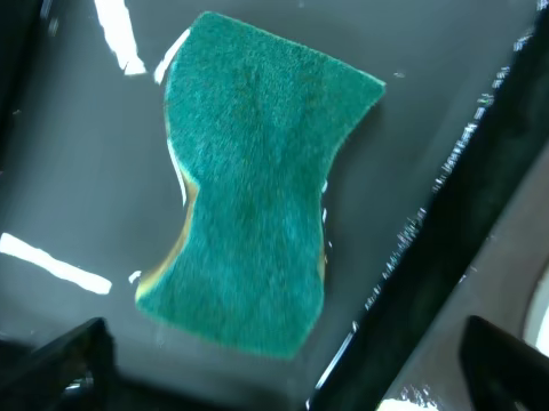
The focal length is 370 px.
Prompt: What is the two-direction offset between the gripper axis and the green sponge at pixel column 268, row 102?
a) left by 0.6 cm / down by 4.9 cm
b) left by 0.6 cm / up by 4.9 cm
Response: b) left by 0.6 cm / up by 4.9 cm

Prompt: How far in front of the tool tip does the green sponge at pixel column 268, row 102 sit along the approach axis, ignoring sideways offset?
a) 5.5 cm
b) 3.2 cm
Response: a) 5.5 cm

